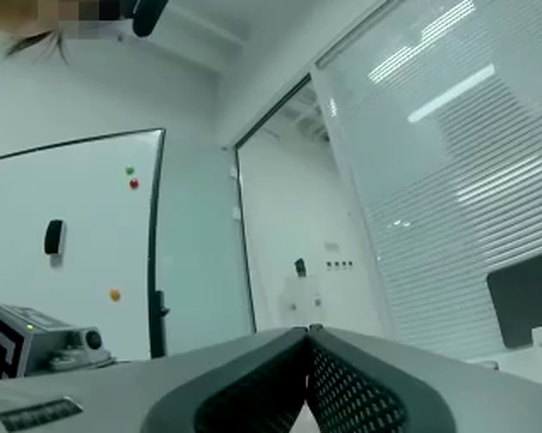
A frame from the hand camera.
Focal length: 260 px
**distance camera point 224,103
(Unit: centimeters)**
220.5 centimeters

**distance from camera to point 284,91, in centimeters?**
154.9 centimeters

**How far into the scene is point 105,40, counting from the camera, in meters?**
1.910 meters

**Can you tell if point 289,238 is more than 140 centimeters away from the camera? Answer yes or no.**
yes

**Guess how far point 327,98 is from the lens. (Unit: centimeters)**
125.7 centimeters

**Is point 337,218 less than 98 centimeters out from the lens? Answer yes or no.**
no

